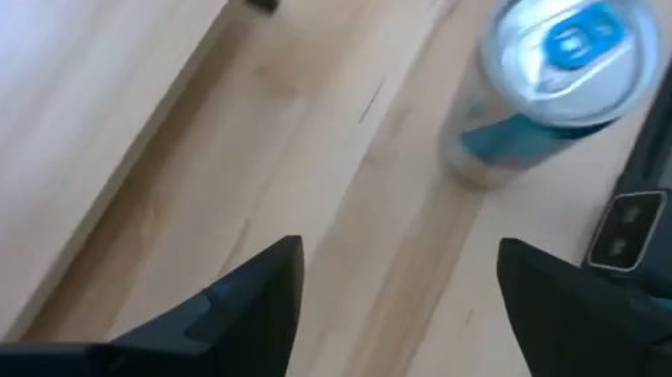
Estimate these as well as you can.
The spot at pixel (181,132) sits 0.276 m from the camera.
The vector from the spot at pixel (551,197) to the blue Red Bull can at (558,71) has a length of 0.140 m.
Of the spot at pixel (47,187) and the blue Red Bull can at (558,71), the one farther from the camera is the spot at pixel (47,187).
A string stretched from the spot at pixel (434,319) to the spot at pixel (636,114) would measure 0.170 m.
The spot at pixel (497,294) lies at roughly 0.239 m from the camera.
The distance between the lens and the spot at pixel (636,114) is 0.242 m.
